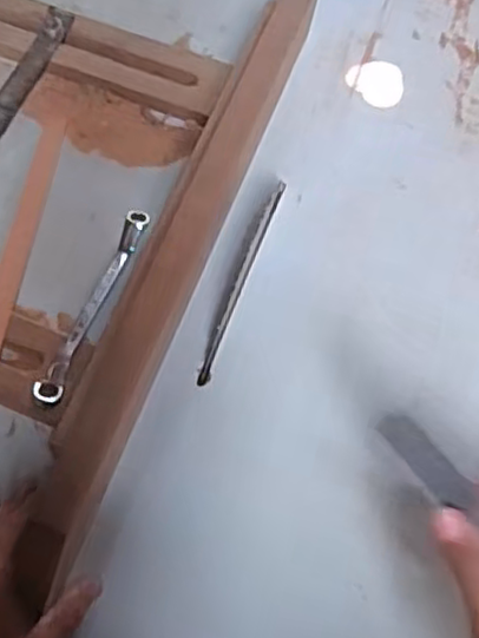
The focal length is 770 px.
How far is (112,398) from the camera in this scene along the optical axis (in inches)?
21.92

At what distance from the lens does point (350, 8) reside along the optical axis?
2.852 ft

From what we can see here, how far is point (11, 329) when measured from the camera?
65.7 centimetres

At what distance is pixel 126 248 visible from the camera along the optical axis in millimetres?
715

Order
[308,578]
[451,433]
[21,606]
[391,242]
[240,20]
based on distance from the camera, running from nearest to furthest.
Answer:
[21,606] → [308,578] → [451,433] → [391,242] → [240,20]

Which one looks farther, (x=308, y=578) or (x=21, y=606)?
(x=308, y=578)

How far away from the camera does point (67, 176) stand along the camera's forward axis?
2.418ft

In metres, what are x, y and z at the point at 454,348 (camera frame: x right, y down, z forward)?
(0.191, 0.026, 0.721)

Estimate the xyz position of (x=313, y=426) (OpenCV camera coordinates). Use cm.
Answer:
(5.9, 8.9, 65.5)

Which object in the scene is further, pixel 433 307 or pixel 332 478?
pixel 433 307

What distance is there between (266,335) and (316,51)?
345mm

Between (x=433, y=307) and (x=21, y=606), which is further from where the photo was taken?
(x=433, y=307)

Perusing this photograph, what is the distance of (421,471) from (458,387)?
228mm

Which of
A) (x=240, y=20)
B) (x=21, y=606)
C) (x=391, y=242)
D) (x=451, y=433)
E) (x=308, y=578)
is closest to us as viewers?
(x=21, y=606)

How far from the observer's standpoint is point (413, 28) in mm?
871

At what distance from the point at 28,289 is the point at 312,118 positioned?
347 mm

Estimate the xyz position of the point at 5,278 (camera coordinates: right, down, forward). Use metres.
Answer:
(-0.210, -0.036, 0.667)

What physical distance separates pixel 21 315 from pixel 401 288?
350 mm

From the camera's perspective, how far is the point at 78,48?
77.9 cm

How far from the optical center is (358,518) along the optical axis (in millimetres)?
628

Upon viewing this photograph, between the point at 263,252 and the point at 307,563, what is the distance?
281mm

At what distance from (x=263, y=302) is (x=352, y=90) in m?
0.276

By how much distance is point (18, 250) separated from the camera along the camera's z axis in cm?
68.6
